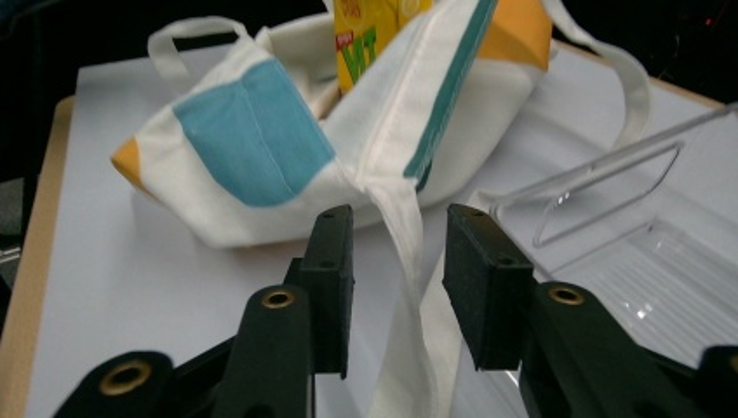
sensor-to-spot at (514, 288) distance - 2.9 inches
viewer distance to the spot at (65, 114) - 14.2 inches
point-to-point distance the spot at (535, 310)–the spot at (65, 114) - 17.7 inches
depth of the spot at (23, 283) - 8.3 inches
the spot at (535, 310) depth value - 2.7 inches
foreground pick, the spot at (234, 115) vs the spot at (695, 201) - the spot at (234, 115)
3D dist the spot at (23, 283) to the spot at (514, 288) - 10.3 inches
